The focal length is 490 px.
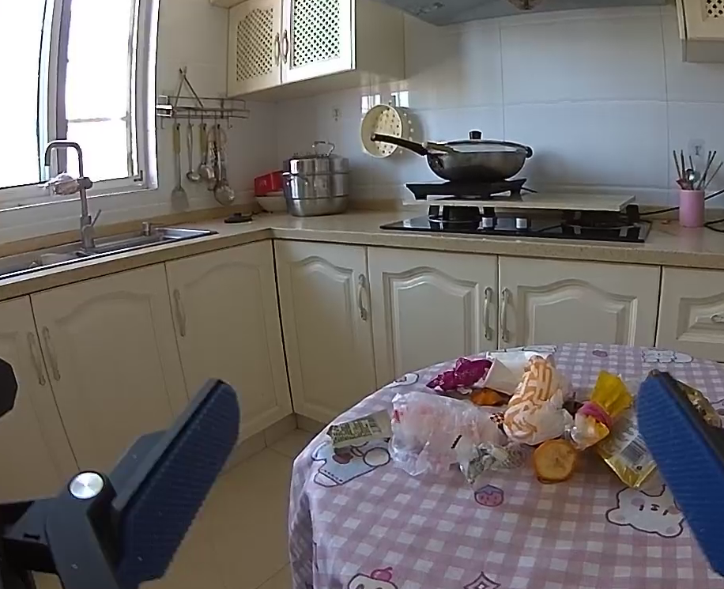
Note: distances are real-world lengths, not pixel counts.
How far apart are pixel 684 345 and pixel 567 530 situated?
81.6 cm

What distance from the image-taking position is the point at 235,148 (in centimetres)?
209.6

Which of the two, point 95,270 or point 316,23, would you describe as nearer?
point 95,270

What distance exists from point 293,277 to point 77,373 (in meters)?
0.78

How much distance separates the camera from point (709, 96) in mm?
1142

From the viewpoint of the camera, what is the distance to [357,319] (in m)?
1.49

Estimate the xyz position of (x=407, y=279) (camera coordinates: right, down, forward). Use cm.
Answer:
(12.5, -4.1, 133.8)

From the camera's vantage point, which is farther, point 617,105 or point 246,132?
point 246,132

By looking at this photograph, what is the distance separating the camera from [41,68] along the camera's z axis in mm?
1421

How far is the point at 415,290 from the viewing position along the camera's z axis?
1.33 m

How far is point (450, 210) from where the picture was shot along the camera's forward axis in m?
1.46

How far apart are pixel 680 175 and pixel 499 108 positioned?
0.69m

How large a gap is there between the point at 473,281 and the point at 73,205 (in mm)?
1421

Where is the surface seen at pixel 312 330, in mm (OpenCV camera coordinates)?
(-167, 120, 1633)

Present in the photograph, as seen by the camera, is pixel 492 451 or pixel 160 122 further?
pixel 160 122

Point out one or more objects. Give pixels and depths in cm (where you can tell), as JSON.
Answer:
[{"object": "crumpled clear plastic bag", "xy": [432, 431]}, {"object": "purple wrapper", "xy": [464, 373], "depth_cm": 57.5}, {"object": "round counter", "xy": [511, 585], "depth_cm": 28.7}, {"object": "small green carton", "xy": [357, 432], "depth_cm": 48.8}, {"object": "orange-and-white wrapper", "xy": [535, 395], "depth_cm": 45.5}, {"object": "yellow packet", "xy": [622, 451], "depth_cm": 36.5}]

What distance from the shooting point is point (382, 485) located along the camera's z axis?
424 mm

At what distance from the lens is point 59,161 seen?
154.9 cm
